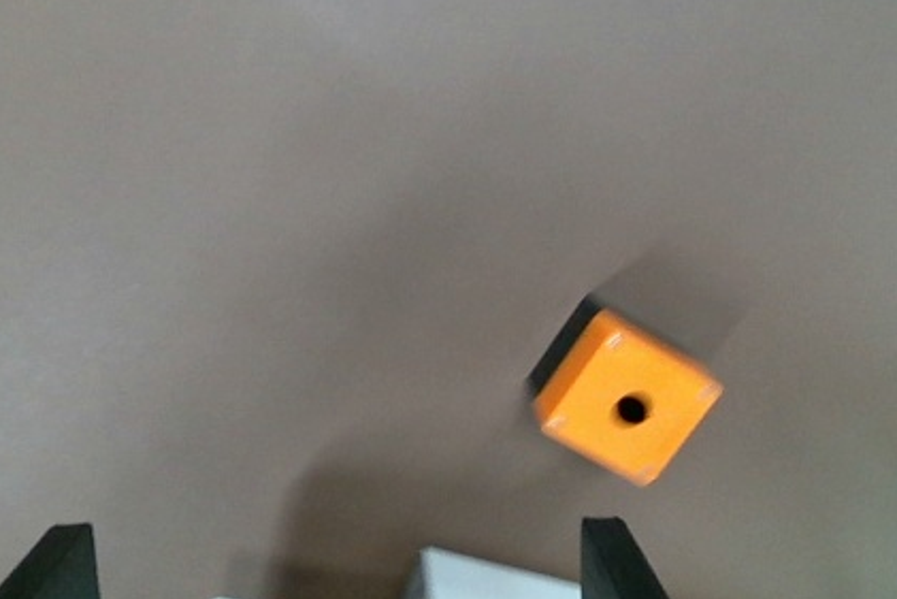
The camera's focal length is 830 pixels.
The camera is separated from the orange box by 49 cm.
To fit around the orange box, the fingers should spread 10 cm.
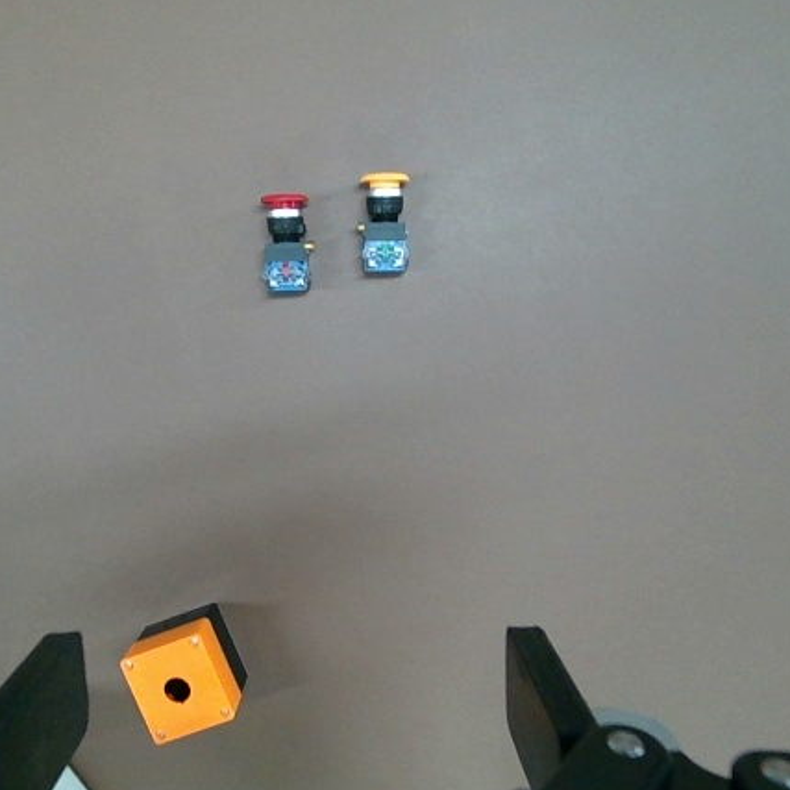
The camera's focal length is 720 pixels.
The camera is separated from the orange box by 57 cm.
